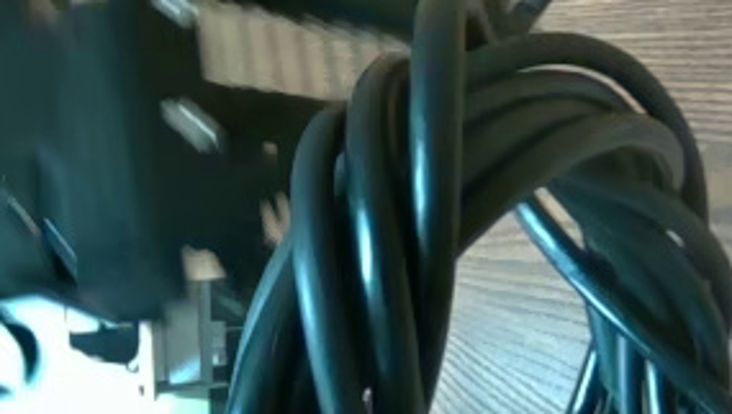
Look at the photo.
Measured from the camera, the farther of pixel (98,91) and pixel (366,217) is pixel (98,91).
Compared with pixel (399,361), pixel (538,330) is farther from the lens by 309 mm.
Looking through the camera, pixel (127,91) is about 130 mm away.
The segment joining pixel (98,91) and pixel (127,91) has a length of 5 mm.
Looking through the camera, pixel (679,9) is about 304 mm away.
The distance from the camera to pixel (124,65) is 130 mm.
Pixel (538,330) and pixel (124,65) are 297 mm apart.
